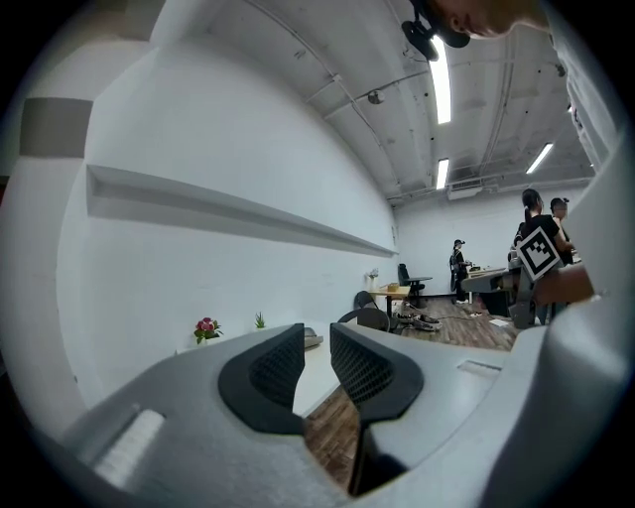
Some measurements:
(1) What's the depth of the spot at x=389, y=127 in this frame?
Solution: 1.978 m from the camera.
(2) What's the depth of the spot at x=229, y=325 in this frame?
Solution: 0.699 m from the camera.
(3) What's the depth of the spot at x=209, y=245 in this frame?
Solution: 0.681 m from the camera.
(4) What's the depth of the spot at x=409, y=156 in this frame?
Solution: 2.615 m from the camera.
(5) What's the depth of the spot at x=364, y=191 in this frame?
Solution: 2.372 m from the camera.
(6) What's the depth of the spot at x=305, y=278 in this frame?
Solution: 1.222 m from the camera.
